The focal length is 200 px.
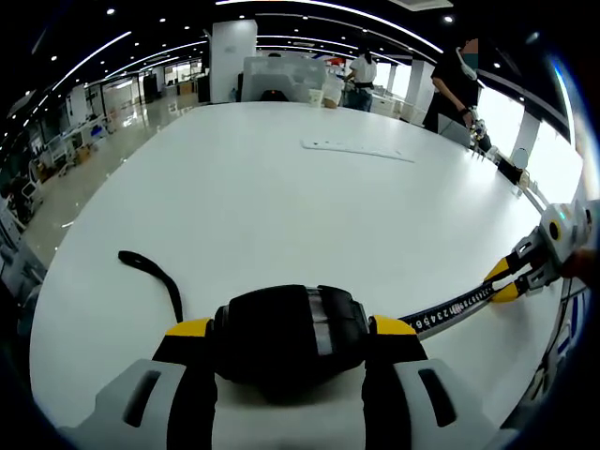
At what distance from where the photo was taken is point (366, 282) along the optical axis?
0.606ft

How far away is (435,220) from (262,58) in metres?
1.082

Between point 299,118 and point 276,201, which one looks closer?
point 276,201

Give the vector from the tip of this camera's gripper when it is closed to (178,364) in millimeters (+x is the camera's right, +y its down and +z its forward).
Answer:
(-52, -3, -60)

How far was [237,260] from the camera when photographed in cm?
19.3

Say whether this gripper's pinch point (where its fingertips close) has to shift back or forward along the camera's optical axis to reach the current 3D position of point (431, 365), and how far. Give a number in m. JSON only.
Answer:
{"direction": "back", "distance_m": 0.066}

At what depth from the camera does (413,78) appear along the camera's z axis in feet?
11.741

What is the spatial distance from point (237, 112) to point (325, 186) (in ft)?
1.851

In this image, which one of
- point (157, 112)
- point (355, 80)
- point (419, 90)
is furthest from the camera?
point (419, 90)

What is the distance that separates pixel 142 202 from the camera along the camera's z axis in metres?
0.248

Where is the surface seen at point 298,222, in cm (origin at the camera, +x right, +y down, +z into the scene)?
(0.3, -0.6, 23.8)

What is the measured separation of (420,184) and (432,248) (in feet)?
0.635

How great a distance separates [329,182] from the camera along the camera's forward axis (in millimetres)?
309

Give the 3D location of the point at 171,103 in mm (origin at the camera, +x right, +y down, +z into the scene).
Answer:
(-3199, -3177, 3570)

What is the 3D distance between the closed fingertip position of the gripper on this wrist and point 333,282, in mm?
76

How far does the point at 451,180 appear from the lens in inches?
16.20

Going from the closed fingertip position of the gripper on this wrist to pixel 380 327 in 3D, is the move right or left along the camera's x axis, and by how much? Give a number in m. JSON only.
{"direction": "right", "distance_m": 0.040}

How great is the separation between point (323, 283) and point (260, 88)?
1.049 meters

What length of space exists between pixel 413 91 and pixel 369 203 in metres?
6.075

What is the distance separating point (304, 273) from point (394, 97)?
5936mm

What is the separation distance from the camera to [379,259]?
0.679ft

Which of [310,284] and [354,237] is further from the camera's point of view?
[354,237]

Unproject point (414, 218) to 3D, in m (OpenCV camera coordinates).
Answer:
(0.183, -0.013, 0.265)

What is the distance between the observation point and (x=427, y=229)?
0.824 ft

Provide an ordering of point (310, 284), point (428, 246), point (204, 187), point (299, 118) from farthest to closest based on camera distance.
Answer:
point (299, 118)
point (204, 187)
point (428, 246)
point (310, 284)

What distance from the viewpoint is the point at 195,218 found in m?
0.229
